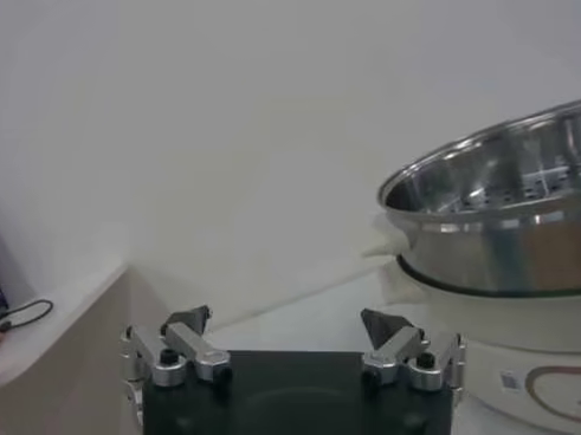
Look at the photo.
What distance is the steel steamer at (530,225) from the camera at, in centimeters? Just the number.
27.1
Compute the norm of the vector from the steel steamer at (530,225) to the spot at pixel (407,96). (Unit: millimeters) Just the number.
470
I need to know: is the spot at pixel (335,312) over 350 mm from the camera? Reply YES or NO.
YES
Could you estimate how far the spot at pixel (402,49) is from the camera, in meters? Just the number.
0.668
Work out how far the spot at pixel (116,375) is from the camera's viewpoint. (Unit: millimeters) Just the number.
821
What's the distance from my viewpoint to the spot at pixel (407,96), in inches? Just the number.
27.0
